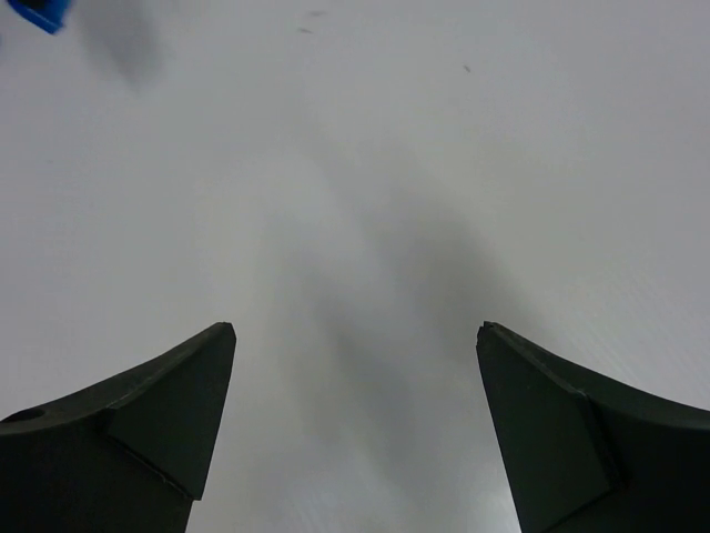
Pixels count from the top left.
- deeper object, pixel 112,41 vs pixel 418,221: pixel 112,41
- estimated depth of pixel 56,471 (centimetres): 6.2
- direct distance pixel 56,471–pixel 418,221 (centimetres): 25.7
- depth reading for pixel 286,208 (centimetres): 32.5
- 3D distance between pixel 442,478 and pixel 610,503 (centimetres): 20.4
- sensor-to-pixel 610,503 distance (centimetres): 7.3
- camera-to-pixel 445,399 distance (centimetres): 26.8
